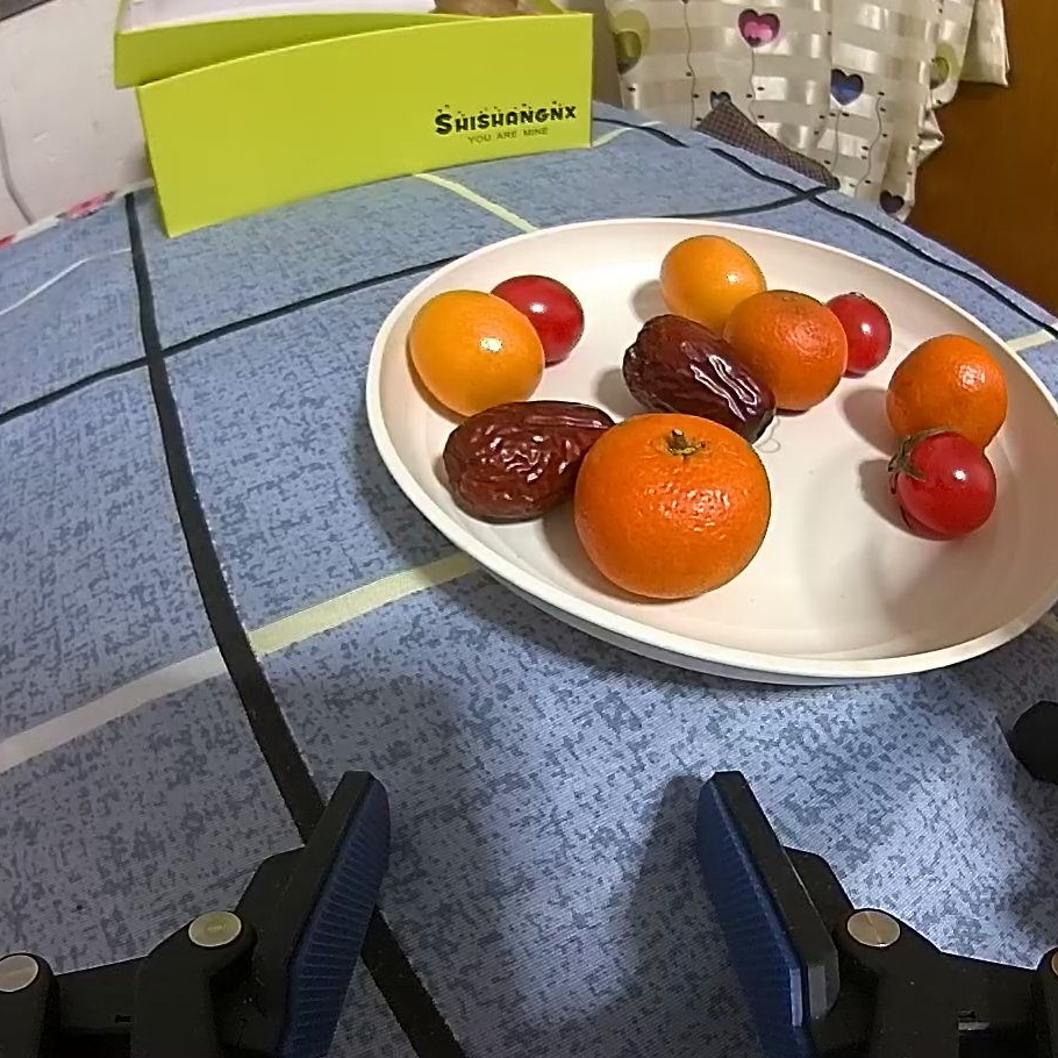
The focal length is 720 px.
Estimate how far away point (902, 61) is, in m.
0.609
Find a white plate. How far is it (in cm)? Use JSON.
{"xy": [843, 593], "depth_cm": 15.1}
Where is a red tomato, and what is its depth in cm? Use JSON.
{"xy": [939, 472], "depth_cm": 15.0}
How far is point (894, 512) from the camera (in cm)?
16.7
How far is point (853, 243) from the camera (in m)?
0.290
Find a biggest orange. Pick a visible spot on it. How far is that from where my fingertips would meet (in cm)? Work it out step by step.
Where the fingertips would meet: at (540, 791), depth: about 13.1 cm
Biggest orange: at (669, 488), depth: about 13.0 cm
Forward = object depth - fingertip depth = 13.0 - 13.1 = -0.1 cm
Right of the fingertips: about 2.4 cm
Down from the fingertips: about -5.6 cm
Total distance = sqrt(forward^2 + right^2 + down^2) = sqrt((-0.1)^2 + 2.4^2 + (-5.6)^2) = 6.1 cm
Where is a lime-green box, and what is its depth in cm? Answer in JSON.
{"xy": [262, 111], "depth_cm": 29.3}
